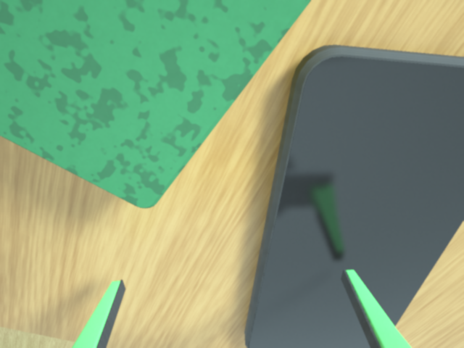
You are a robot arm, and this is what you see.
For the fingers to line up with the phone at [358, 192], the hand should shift 41 mm right.
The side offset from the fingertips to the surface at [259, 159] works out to 9 mm right.
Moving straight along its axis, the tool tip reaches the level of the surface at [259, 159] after 13 mm.
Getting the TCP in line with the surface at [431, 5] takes 51 mm right and 88 mm up.
